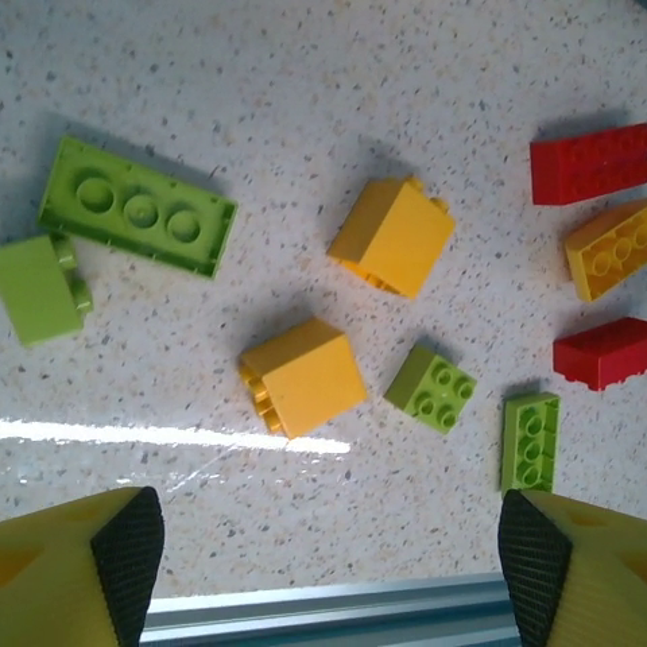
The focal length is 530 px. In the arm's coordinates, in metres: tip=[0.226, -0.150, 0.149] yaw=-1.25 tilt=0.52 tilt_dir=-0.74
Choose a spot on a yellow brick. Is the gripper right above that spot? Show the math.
Yellow brick: at (391, 241)
Spot straight below the gripper: (183, 337)
Gap right in the picture ≈ 0.078 m
Gap up in the picture ≈ 0.038 m
Picture right, in the arm's axes = (cos(yaw), sin(yaw)) = (cos(-1.25), sin(-1.25)) = (0.315, -0.949)
Picture up, in the arm's axes = (-sin(yaw), cos(yaw)) = (0.949, 0.315)
Move = gap right × picture right + gap up × picture up = 0.078 × (0.315, -0.949) + 0.038 × (0.949, 0.315) = (0.061, -0.062) m
New position = tip + move = (0.226, -0.150) + (0.061, -0.062) = (0.287, -0.212) m
Length of the move = √(0.061² + (-0.062)²) = 0.087 m
Lined up (within 0.02 m)? 0.087 ≥ 0.02, so no
